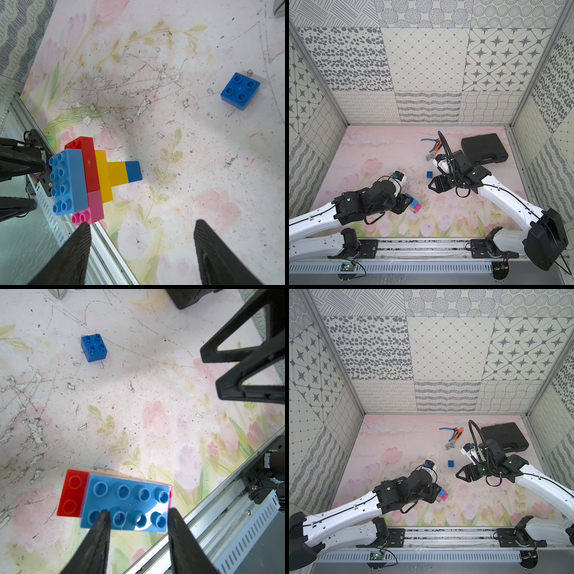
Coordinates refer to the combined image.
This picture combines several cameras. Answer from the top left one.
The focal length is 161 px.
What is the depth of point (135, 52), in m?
0.316
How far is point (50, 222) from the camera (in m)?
0.395
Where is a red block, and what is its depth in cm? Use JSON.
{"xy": [87, 177], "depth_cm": 17.9}
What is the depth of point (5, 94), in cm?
56.7
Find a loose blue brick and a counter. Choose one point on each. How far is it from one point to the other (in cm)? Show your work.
Loose blue brick: at (240, 91), depth ≈ 20.0 cm
Counter: at (236, 172), depth ≈ 21.0 cm
Offset in the image plane ≈ 9.6 cm
Depth offset = 21.0 - 20.0 = 1.0 cm
Distance = √(offset in the image plane² + depth offset²) = √(9.6² + 1.0²) = 9.7 cm
